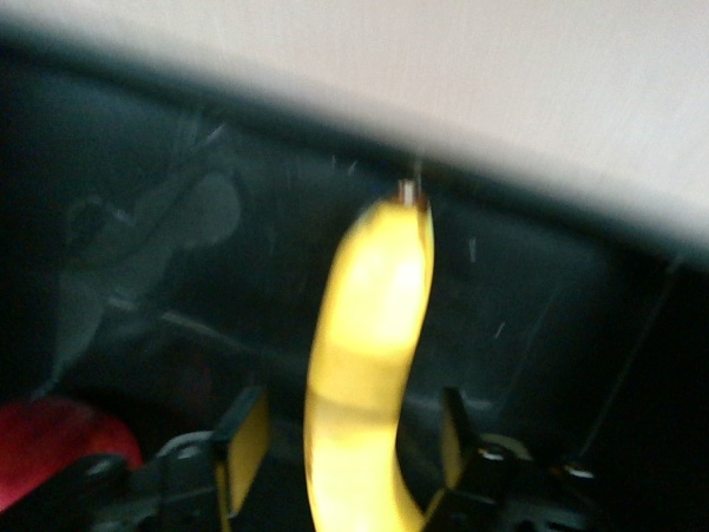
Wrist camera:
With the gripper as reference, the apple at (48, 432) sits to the left.
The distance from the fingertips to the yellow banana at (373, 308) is 5.1 cm.
